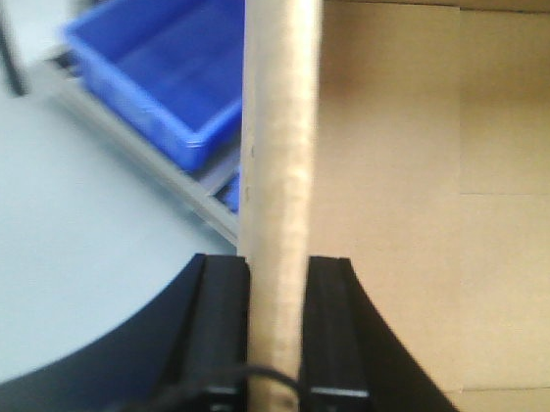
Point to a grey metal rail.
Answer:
(143, 156)

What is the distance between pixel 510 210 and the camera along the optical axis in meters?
0.323

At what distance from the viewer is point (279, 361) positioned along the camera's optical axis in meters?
0.088

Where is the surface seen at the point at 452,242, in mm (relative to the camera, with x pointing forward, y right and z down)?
(320, 115, 23)

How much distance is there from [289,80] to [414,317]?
0.263 metres

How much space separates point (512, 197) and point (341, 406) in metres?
0.293

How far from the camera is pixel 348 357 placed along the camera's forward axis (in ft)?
0.263

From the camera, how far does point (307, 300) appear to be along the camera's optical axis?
0.310 ft

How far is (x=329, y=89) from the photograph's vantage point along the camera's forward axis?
1.052ft

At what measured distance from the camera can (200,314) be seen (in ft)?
0.297

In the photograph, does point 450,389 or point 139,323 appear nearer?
point 139,323

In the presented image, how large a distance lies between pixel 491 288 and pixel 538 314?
0.039 meters

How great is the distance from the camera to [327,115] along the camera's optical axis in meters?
0.322

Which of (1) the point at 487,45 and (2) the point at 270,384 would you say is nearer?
(2) the point at 270,384

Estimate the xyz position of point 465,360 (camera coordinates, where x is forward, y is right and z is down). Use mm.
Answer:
(315, 120, 98)

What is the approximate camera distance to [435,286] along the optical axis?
31.6 cm

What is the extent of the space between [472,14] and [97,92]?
2.976ft
